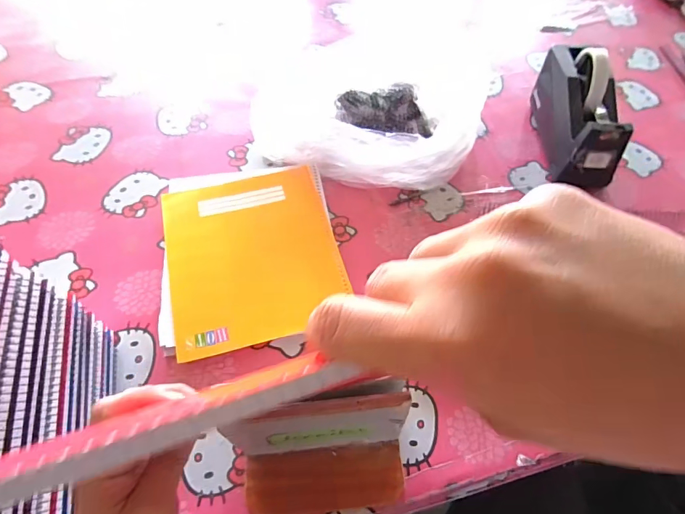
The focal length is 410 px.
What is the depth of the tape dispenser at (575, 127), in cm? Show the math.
Opposite edges: (558, 45), (601, 190)
Real size ≈ 21.6 cm
Size in pixels = √((601 - 558)² + (190 - 45)²) = 151 px
Distance from the camera = focal length · real size / size in pixels = 410 · 21.6 / 151 = 58.6 cm
